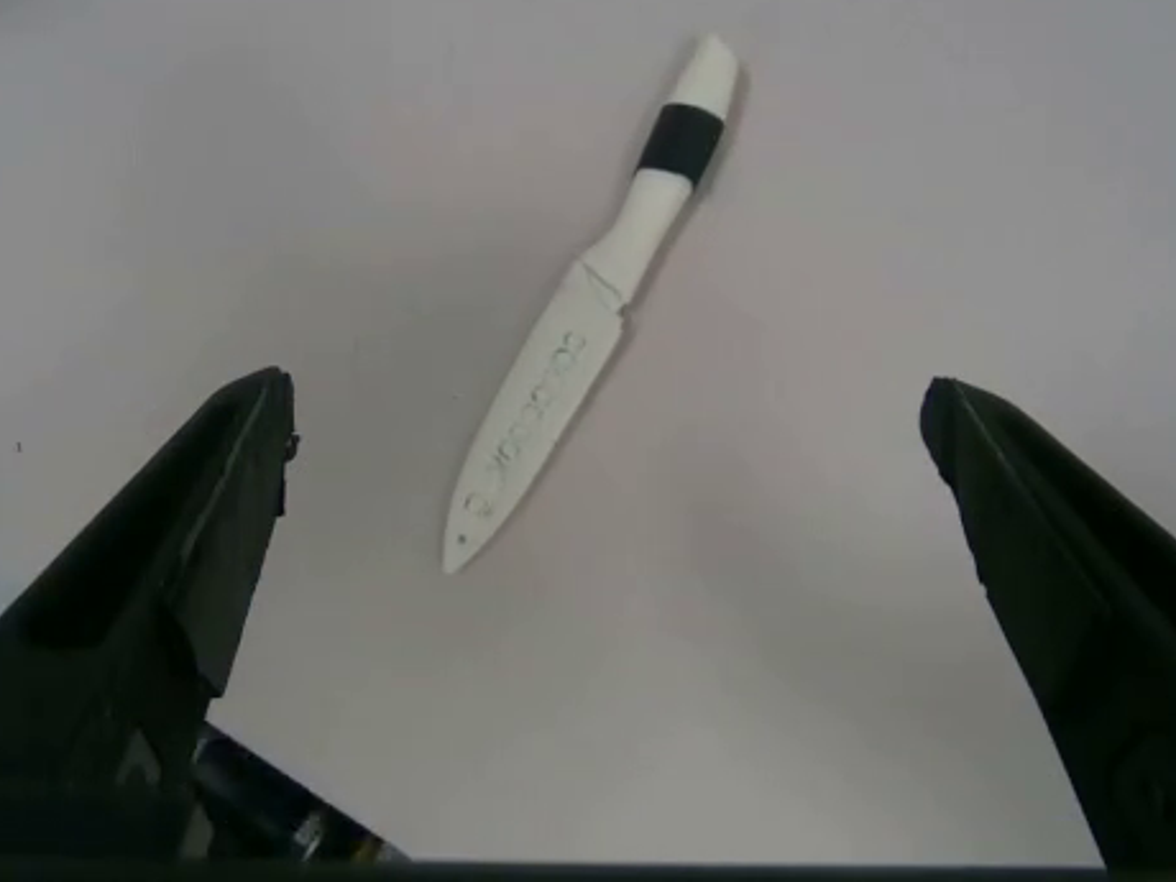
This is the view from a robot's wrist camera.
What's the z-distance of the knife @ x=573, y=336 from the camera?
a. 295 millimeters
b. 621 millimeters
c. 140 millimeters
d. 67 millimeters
a
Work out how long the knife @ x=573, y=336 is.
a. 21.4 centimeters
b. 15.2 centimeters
a
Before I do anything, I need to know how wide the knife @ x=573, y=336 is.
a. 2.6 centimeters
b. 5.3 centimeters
a
